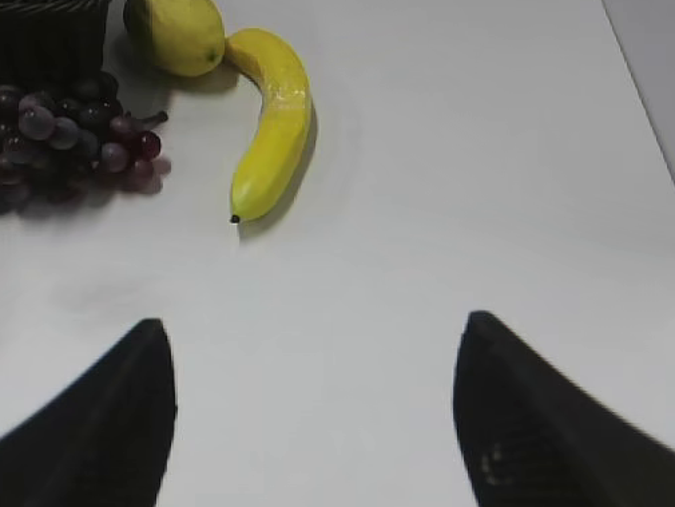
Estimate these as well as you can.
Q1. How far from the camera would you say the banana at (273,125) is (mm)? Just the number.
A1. 428

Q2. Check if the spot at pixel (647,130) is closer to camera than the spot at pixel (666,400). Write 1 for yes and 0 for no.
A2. 0

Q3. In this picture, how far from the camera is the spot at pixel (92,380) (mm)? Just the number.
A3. 95

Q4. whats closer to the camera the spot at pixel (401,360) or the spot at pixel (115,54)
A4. spot at pixel (401,360)

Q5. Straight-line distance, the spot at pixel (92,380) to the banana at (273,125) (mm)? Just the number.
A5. 349

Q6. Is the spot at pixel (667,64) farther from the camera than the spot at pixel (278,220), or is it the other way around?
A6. spot at pixel (667,64)

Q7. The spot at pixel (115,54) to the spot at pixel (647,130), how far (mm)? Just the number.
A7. 409

